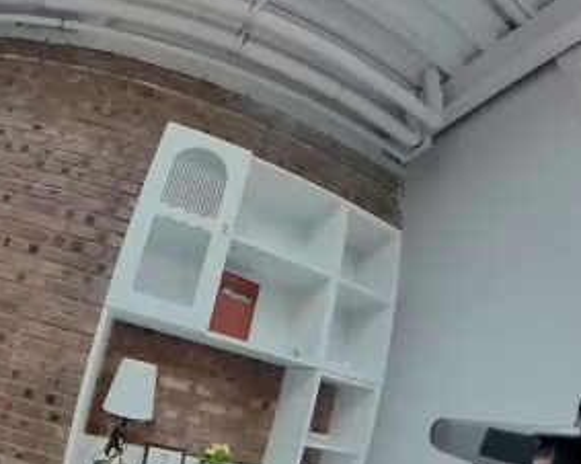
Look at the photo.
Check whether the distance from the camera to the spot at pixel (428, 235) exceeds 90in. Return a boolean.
False
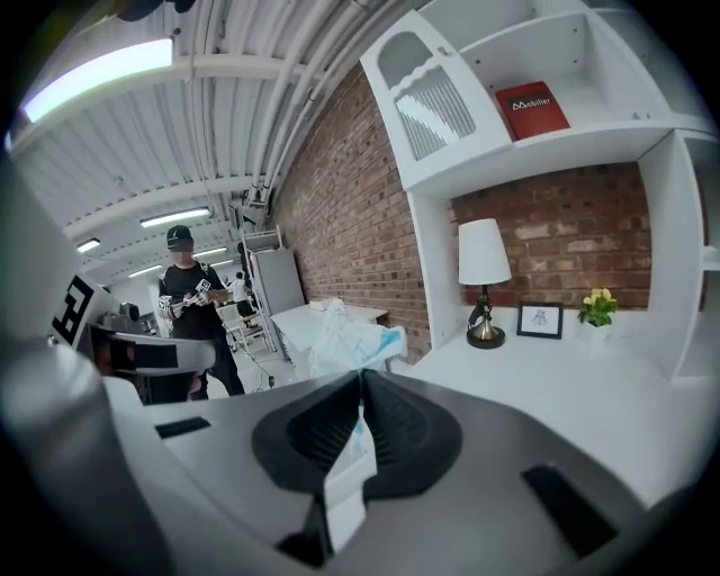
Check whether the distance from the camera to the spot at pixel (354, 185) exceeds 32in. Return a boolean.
True
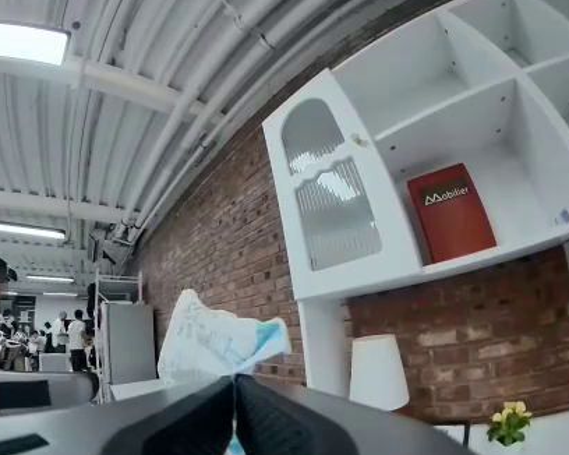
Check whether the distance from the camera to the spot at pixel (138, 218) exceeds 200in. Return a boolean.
False
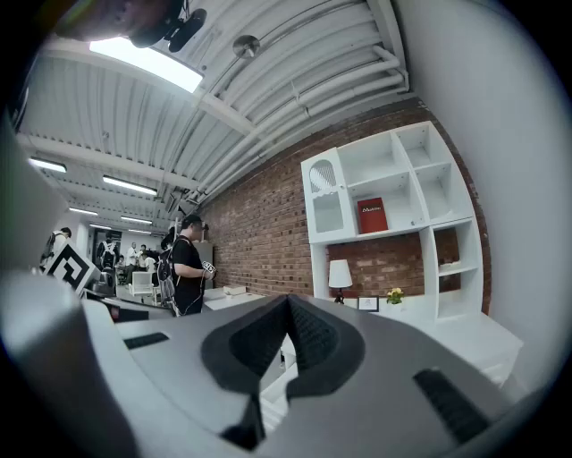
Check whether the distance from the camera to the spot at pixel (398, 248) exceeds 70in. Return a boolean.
False
